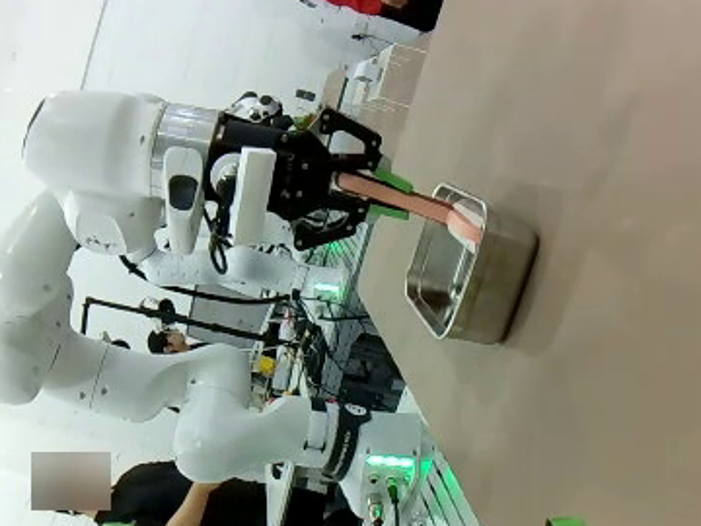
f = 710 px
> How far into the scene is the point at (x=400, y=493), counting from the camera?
about 43.1 inches
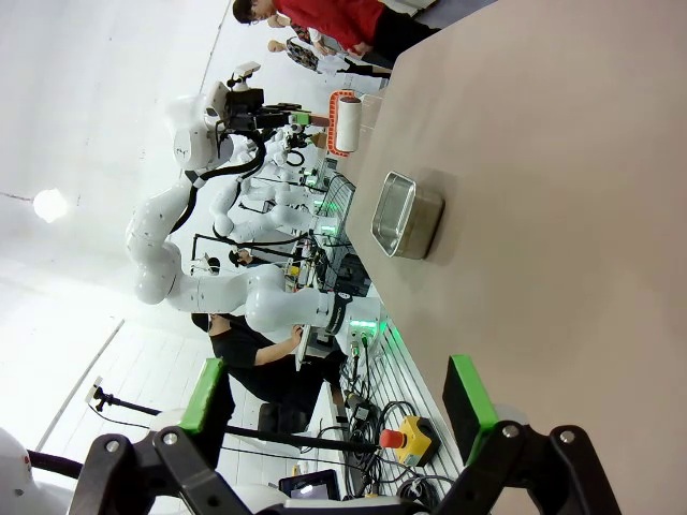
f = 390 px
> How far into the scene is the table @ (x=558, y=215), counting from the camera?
about 13.4 inches
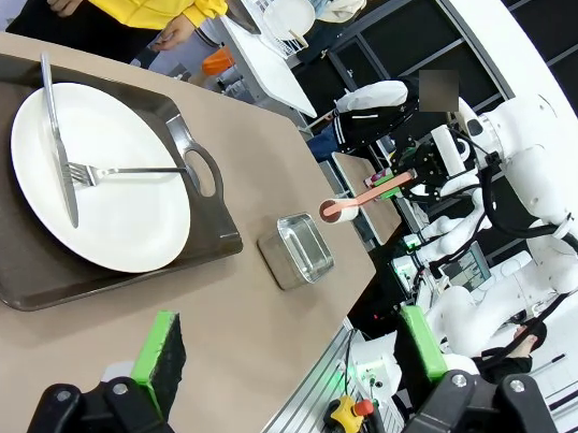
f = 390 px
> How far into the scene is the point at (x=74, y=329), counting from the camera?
about 12.1 inches
